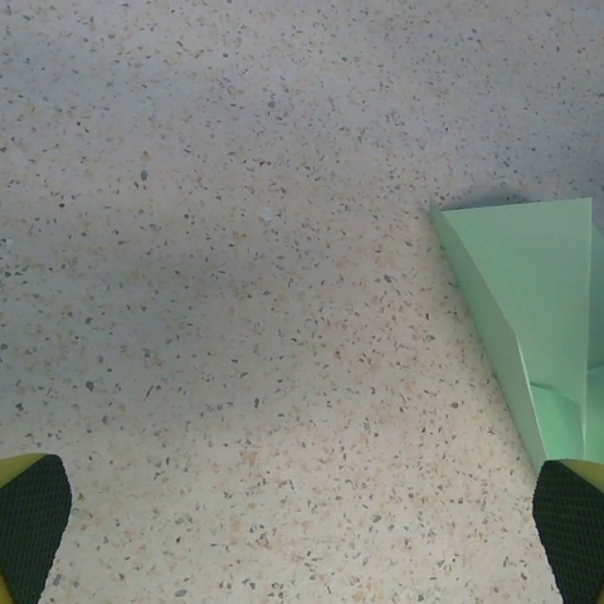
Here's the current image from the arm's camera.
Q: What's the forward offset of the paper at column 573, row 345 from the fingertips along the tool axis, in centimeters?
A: about 17.4 centimetres
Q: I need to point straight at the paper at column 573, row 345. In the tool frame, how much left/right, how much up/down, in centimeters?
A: right by 15.6 centimetres, down by 7.7 centimetres
